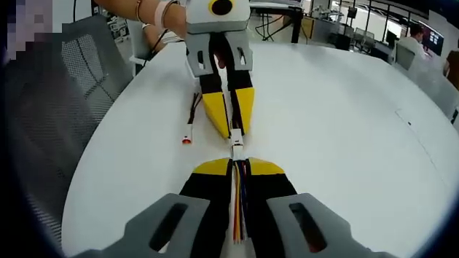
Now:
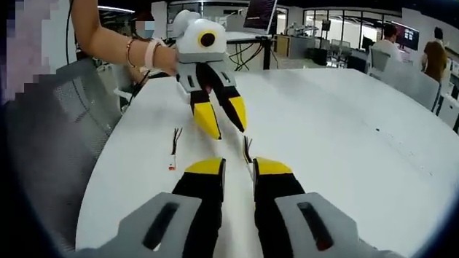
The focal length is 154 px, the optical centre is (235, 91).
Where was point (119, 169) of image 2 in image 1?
[120, 139]
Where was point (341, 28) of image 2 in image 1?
[366, 18]
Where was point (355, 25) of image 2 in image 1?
[380, 18]
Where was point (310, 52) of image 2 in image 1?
[333, 37]
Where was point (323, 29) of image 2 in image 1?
[348, 16]
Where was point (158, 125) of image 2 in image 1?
[174, 89]
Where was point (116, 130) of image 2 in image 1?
[124, 94]
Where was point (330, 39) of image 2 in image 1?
[354, 28]
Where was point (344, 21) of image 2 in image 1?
[370, 12]
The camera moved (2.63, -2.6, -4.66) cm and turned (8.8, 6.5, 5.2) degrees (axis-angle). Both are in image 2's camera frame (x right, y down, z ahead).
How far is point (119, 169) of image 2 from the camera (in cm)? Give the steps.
In image 1: (120, 139)
Lens distortion: too large to triangulate
Depth ≈ 16.8 cm
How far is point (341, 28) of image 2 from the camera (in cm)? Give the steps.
In image 1: (366, 18)
Lens distortion: too large to triangulate
Depth ≈ 446.7 cm
